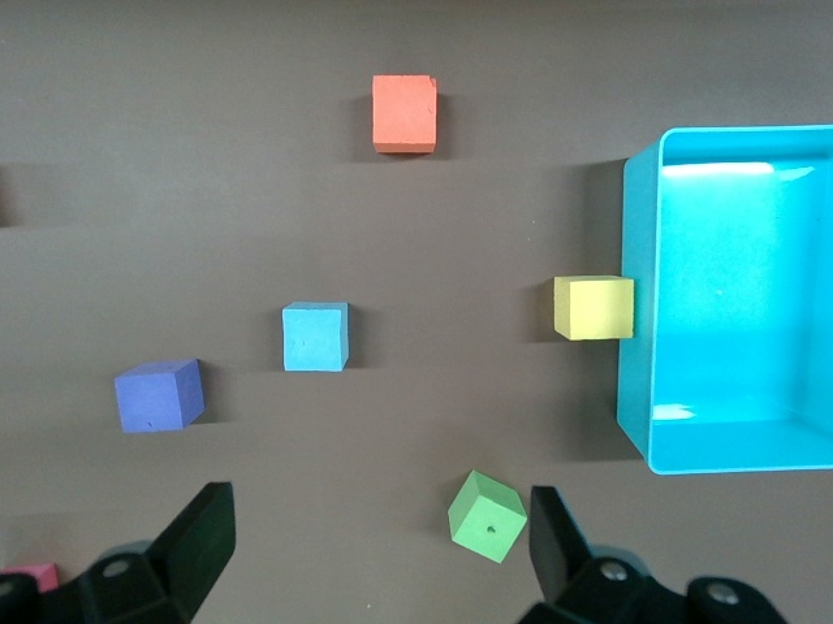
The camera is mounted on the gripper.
What vertical offset, in the gripper frame, lies between the resting block at x=487, y=516 and the gripper's approach axis, in cm? Approximately 19.6 centimetres down.
Tell me the sideways offset of the resting block at x=487, y=516 relative to the end effector. Use cm. I'd say 8.6 centimetres right.
Is the resting block at x=487, y=516 beyond where the jaws end up after a 83 centimetres advance along their pointing direction? (Y/N) N
